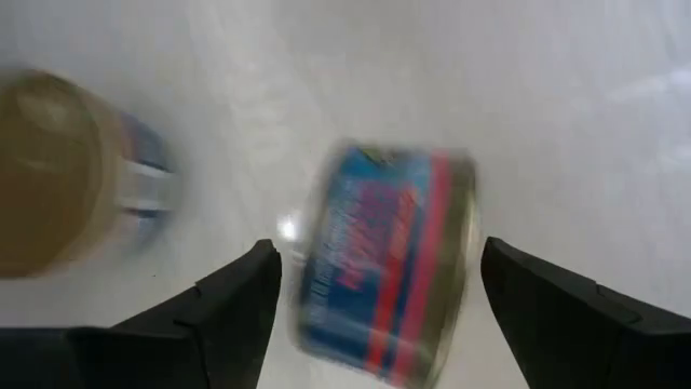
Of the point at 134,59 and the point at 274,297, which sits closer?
the point at 274,297

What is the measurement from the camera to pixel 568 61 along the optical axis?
178mm

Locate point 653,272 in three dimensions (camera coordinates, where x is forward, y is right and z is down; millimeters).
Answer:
(168, 148, 36)

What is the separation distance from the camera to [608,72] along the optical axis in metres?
0.176

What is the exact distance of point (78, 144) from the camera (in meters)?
0.145

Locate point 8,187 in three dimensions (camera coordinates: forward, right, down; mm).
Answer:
(144, -142, -5)

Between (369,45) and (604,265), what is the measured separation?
16.2cm

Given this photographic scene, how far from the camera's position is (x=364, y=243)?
10.0cm

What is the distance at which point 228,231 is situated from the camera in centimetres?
18.3

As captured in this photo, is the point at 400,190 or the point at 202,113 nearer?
the point at 400,190

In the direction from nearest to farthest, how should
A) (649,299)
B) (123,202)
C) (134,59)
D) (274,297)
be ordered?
(274,297) → (123,202) → (649,299) → (134,59)

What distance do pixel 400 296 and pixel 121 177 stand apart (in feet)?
0.406

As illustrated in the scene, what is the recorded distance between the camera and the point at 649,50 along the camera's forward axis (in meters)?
0.175

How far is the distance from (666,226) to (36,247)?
285mm

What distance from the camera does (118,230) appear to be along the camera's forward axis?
0.476 feet

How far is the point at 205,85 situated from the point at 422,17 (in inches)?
4.81

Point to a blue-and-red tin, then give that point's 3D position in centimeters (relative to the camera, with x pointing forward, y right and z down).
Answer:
[383,265], at (9.8, 1.0, 1.9)

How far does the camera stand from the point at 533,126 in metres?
0.177
